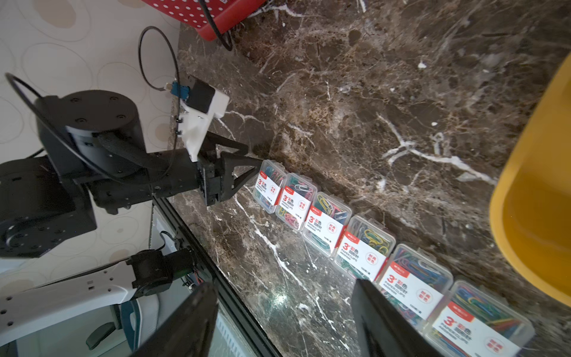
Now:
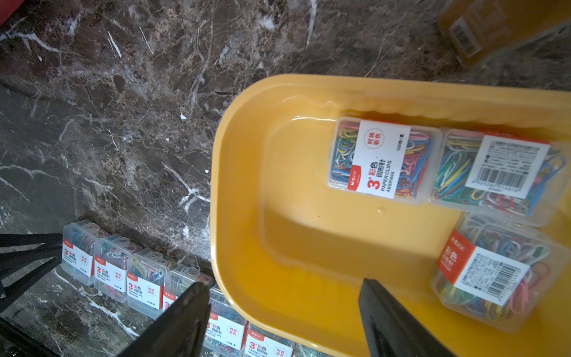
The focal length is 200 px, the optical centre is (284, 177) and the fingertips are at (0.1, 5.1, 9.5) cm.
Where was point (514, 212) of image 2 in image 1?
out of view
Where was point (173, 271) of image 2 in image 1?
[358, 216]
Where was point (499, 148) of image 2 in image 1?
out of view
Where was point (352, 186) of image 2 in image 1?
out of view
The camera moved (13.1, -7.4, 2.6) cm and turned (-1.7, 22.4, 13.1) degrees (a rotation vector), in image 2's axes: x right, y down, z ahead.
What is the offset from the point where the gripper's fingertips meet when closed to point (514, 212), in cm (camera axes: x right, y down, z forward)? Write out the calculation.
Match in image 1: out of view, so can't triangulate
Depth ≈ 13.4 cm
Right of the camera ≈ 15.5 cm
Down from the camera ≈ 2.2 cm
From the fingertips = (right, down, depth) - fingertips = (15.5, 2.2, 13.4) - (0.1, 5.1, 9.5) = (15.4, -2.9, 3.9) cm
Between the fingers? no
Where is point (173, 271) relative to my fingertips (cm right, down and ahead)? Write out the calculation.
Match in image 1: (358, 216)
Lens distortion: small
With the camera's turn undone = (358, 216) rotated by (1.7, -22.4, -13.1) degrees = (283, 200)
Disparity in x = 283 - 173 = 110 px
Pixels from centre = 283 - 284 = -1 px
Depth = (focal length × move right - pixels from centre × move ahead) / disparity = (200 × 13.1 - (-1) × 2.6) / 110 = (2620 - (-2.6)) / 110 = 2622.6 / 110 = 23.8 cm
Right of the camera ≈ -13.2 cm
Down from the camera ≈ 10.5 cm
From the fingertips = (right, down, depth) - fingertips = (-13.2, 10.5, 23.8) - (0.1, 5.1, 9.5) = (-13.3, 5.4, 14.3) cm
Between the fingers? no
